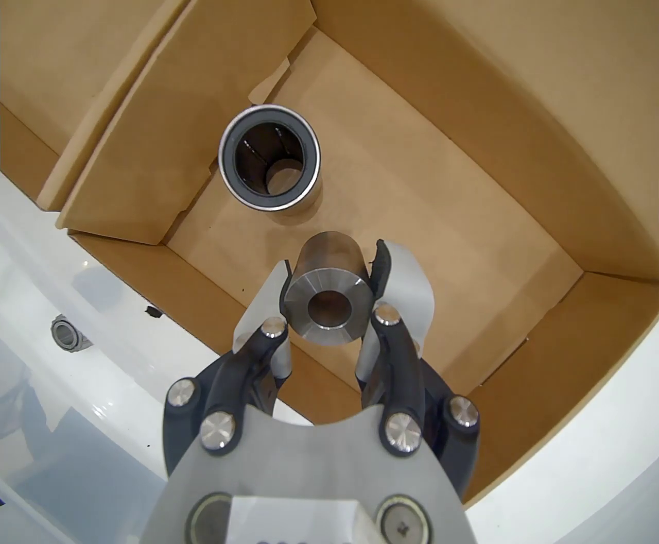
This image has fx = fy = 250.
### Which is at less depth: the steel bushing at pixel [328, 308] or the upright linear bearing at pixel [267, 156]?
steel bushing

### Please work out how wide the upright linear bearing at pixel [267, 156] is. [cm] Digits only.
5.0

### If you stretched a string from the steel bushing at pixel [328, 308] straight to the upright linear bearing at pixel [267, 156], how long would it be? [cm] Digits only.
11.1

